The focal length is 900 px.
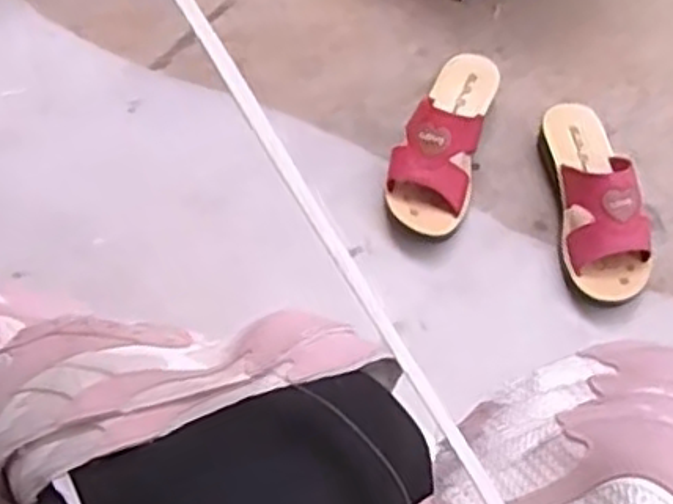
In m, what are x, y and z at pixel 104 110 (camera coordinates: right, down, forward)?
(-0.258, -0.153, 1.015)

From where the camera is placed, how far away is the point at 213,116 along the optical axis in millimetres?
1018

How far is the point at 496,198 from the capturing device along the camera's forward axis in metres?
0.960

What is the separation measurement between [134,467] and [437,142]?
1.926 ft

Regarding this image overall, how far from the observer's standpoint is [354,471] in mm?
371

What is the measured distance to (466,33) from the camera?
3.492 ft

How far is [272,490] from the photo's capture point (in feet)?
1.184

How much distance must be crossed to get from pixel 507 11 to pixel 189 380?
2.582ft

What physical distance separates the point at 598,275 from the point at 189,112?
0.474m

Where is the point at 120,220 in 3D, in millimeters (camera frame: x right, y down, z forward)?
(-232, -31, 967)

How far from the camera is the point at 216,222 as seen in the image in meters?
0.968

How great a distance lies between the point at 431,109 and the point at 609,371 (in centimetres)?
50.6

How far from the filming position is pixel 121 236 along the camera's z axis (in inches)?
37.77

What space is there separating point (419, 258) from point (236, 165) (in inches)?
8.85

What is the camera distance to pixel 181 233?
96.5cm

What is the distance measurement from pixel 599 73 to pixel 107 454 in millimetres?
798

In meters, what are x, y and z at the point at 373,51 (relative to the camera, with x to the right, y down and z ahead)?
(0.040, -0.222, 1.057)

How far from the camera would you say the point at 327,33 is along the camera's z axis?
1.068 meters
